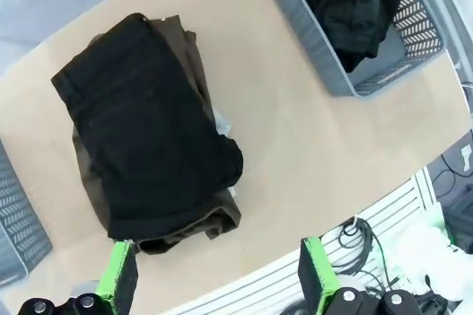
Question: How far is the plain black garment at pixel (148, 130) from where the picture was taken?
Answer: 474 mm

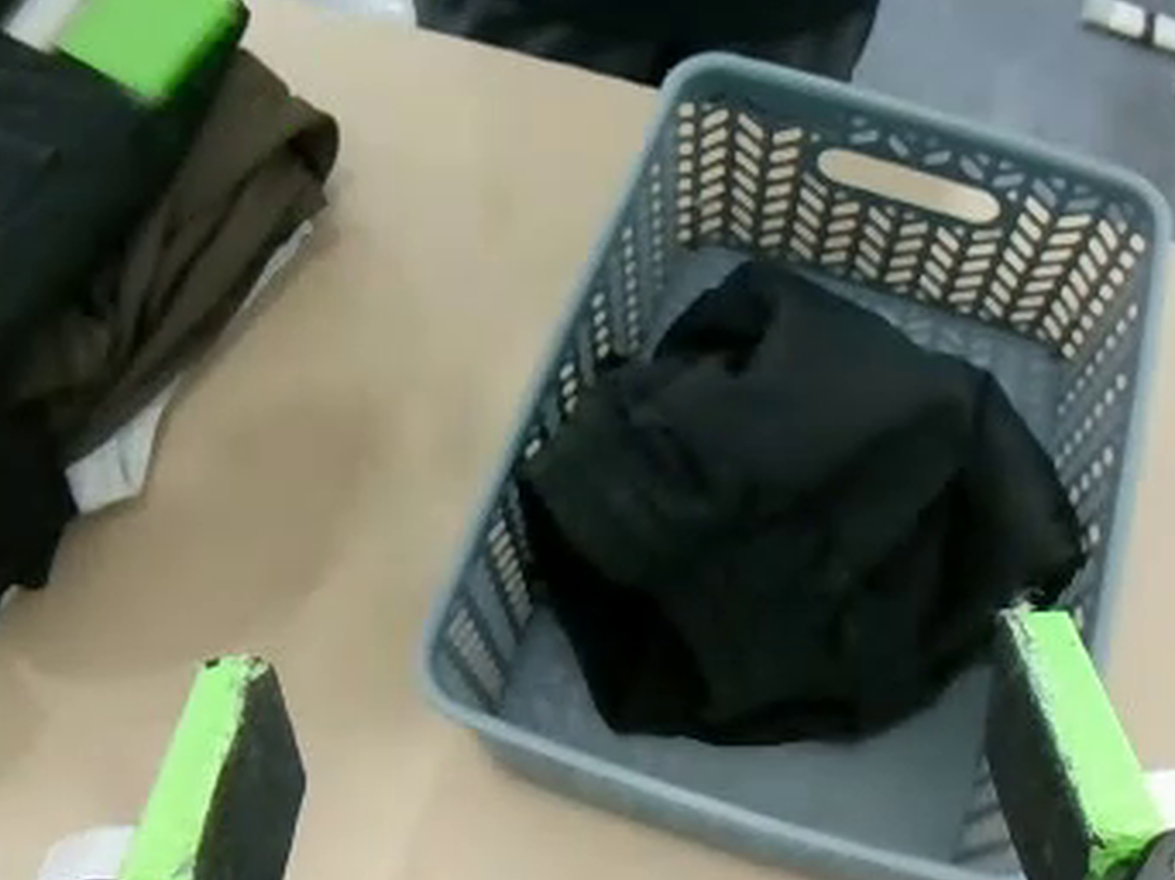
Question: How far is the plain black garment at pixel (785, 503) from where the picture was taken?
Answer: 419 mm

